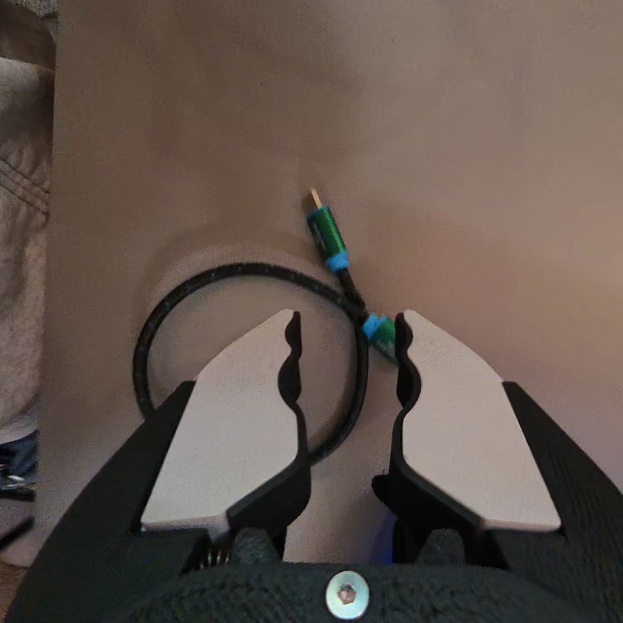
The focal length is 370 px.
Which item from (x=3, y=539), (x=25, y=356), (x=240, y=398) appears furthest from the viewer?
(x=3, y=539)

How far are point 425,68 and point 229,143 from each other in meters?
0.113

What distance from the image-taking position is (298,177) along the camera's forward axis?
213 mm

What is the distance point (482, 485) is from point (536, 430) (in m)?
0.021

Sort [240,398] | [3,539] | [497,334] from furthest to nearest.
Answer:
[3,539], [497,334], [240,398]

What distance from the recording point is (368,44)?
20.7 cm

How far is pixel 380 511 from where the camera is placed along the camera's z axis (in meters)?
0.215

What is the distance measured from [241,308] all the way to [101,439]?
0.114 metres

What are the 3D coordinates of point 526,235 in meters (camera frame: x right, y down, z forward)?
(0.123, -0.043, 0.201)

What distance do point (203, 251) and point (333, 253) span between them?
75mm

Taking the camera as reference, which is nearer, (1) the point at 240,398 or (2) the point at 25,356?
(1) the point at 240,398

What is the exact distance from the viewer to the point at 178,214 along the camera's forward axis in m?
0.220

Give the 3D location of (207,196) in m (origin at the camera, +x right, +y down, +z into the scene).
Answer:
(-0.055, -0.063, 0.219)

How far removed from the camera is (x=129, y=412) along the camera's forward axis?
0.746 ft

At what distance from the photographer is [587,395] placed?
200mm

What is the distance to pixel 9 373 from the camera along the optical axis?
0.765ft

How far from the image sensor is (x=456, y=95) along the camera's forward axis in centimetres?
20.3

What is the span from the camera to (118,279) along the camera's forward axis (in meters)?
0.225

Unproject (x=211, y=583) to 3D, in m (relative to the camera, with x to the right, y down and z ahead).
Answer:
(-0.013, 0.038, 0.050)

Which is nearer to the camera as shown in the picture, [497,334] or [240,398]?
[240,398]

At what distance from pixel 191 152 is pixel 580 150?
0.706ft

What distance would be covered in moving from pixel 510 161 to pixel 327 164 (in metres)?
0.102
